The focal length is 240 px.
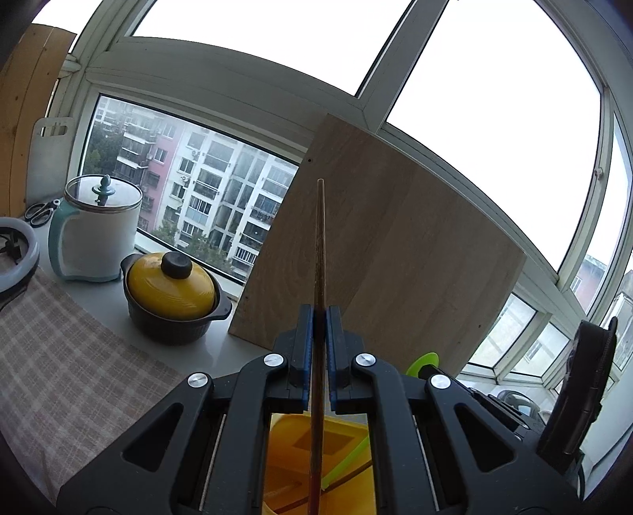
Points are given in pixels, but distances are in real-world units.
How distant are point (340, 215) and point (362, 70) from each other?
0.932 ft

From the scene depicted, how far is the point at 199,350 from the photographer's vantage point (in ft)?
1.10

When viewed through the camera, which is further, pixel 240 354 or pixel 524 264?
pixel 524 264

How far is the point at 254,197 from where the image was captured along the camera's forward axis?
18.74 inches

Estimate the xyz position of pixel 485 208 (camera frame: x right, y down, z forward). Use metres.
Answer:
(0.389, -0.097, 0.462)

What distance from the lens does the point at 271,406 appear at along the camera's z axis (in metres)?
0.07

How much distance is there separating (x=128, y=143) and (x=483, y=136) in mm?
842

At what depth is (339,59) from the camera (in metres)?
0.35

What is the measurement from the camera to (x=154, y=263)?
31.1 centimetres

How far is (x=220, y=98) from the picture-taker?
336 mm

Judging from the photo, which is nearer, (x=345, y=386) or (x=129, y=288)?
(x=345, y=386)

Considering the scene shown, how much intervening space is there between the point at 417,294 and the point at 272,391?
403mm

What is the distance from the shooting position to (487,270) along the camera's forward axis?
0.42 metres

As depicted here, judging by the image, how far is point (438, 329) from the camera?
1.454ft

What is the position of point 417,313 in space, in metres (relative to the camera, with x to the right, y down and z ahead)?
(0.191, 0.122, 0.428)

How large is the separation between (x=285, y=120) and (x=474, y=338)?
23.95 inches

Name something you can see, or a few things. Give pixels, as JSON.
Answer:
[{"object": "slender wooden chopstick", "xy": [319, 254]}]

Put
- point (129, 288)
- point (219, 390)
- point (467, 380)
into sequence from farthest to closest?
1. point (467, 380)
2. point (129, 288)
3. point (219, 390)
